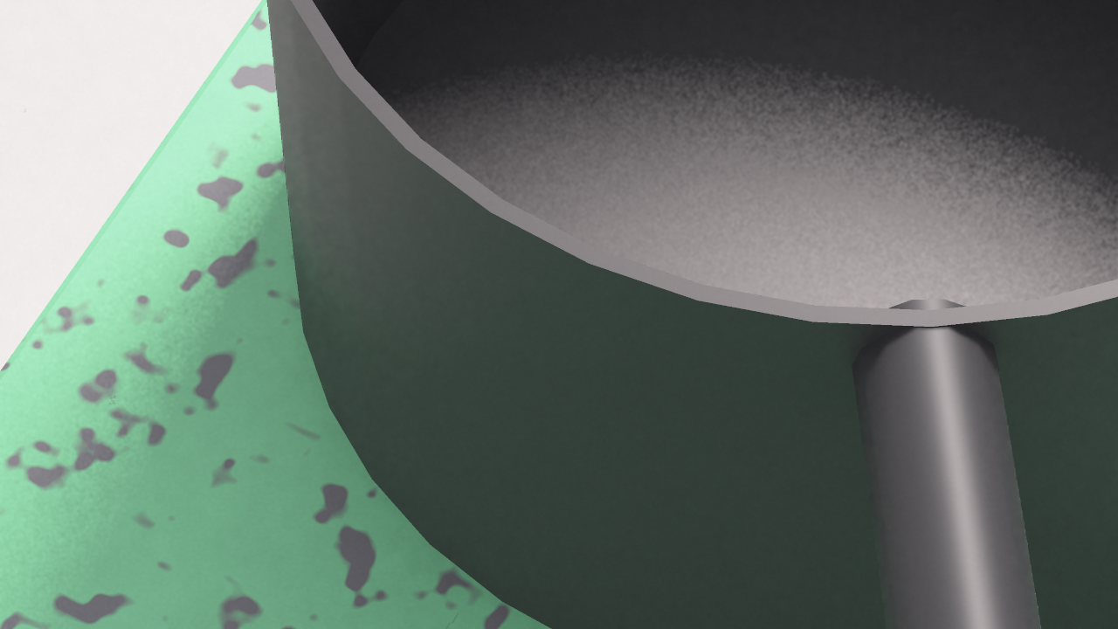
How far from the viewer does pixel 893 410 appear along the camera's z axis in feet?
2.200

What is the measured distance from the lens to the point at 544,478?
74.4cm

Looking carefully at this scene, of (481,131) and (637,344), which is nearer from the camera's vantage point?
(637,344)

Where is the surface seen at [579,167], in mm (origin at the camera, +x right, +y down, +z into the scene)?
(4, -27, 835)

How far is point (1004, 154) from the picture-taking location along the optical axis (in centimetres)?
83.8

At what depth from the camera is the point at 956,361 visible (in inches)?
26.58

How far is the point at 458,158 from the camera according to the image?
32.89 inches

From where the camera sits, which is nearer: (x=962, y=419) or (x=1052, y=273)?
(x=962, y=419)

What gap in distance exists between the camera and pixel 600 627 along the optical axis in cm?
77.3

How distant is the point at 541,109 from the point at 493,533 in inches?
4.10

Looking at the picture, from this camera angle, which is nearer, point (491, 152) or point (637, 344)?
point (637, 344)

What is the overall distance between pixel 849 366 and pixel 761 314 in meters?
0.018

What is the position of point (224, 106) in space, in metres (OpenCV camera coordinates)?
(-0.062, -0.038, 0.847)

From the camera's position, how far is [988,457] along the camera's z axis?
2.174 feet

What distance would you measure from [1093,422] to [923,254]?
0.117 metres

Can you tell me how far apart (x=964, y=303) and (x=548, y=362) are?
0.127m

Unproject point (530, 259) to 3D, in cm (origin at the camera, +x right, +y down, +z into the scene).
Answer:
(-0.4, -0.8, 69.4)

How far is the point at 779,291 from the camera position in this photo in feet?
2.688

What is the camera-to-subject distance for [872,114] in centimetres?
84.2

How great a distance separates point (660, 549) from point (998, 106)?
0.462 feet

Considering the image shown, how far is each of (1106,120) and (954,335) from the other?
173 millimetres
